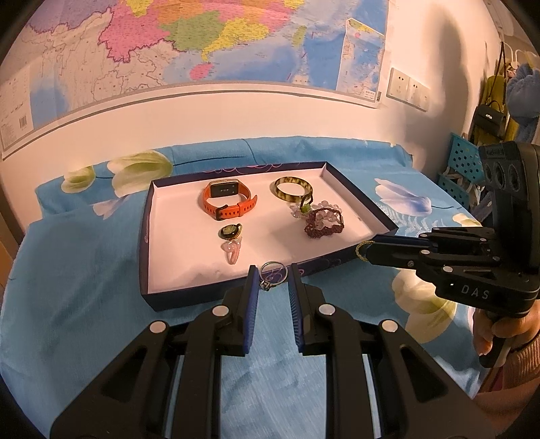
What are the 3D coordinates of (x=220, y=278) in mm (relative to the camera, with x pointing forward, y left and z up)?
(194, 51, -60)

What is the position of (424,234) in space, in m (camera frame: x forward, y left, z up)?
(0.148, -0.135, -0.015)

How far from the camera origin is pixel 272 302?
0.600ft

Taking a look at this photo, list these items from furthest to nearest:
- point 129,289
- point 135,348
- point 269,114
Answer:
point 269,114
point 129,289
point 135,348

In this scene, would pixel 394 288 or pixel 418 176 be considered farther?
pixel 418 176

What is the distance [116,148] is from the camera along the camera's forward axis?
0.278 m

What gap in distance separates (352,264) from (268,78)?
1.092 ft

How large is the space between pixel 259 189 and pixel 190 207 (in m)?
0.107

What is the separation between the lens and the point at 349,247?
0.674ft

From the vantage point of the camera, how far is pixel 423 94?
0.445 metres

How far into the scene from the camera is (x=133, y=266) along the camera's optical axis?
18.5cm

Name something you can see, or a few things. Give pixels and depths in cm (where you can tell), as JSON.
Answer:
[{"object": "pink pendant", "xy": [231, 248], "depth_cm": 22.1}, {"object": "maroon beaded bracelet", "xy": [324, 223]}, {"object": "blue crate", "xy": [462, 169]}, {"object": "map", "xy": [189, 41]}, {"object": "green-gold bangle", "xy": [292, 189]}, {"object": "silver ring", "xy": [273, 272]}]

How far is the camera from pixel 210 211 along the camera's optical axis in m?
0.255

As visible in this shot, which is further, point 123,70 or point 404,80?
point 404,80

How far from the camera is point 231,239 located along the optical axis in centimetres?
22.9

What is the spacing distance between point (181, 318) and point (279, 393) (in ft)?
0.345

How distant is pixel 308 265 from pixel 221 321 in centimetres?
13.0

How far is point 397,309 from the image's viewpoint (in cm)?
17.9
